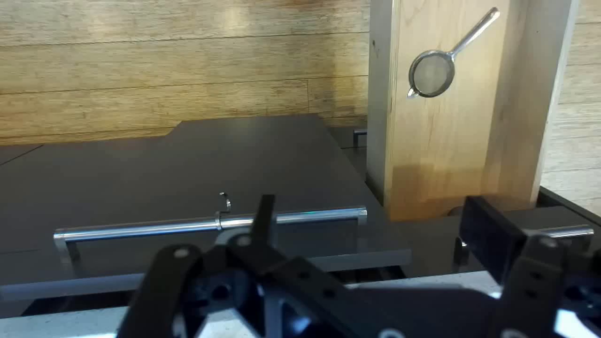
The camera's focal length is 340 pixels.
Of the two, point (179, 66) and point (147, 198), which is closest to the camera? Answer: point (147, 198)
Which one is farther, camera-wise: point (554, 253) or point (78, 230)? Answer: point (78, 230)
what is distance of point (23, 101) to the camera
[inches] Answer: 38.0 inches
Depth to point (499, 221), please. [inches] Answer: 5.1 inches
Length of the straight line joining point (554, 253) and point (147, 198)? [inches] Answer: 20.4 inches
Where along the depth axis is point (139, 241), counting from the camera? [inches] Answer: 16.1 inches
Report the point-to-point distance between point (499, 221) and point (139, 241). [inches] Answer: 15.4 inches
